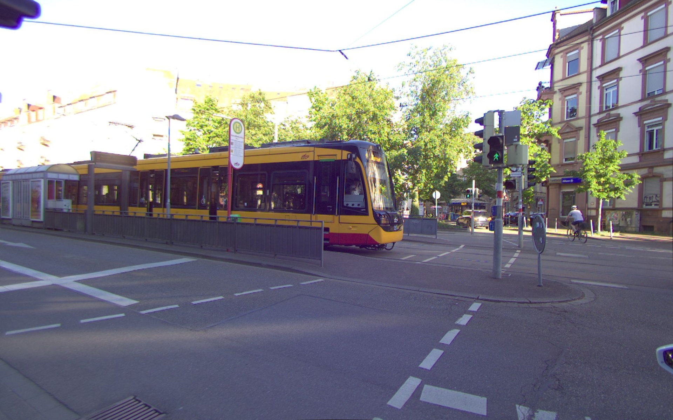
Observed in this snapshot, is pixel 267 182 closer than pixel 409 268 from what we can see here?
No

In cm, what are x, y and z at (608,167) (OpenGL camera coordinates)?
(1699, 272, -2177)

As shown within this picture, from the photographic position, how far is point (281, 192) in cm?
1451

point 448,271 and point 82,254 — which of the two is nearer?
point 448,271

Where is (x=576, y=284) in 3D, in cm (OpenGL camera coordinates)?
(436, -127, -634)

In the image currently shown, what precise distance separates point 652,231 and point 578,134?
9.95 meters

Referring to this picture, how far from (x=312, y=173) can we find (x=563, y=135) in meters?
28.8

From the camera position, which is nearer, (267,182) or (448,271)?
(448,271)

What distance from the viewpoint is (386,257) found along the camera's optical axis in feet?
29.5

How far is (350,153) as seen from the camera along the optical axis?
397 inches

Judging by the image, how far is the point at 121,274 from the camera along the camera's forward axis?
6783 millimetres

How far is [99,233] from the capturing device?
12.5 metres

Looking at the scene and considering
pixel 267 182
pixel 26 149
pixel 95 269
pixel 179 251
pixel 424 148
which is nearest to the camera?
pixel 95 269

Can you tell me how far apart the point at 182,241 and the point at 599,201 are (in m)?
30.7

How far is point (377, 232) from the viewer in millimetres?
9902

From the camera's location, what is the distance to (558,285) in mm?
6165

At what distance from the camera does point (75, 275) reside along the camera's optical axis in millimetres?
6695

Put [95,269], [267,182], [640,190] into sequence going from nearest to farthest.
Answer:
1. [95,269]
2. [267,182]
3. [640,190]

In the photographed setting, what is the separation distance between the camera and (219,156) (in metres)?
12.7

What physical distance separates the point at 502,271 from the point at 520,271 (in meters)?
0.49

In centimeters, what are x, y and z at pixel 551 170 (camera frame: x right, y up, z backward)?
(1905, 364, -3102)

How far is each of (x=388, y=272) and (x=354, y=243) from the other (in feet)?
17.2

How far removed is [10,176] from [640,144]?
38555mm
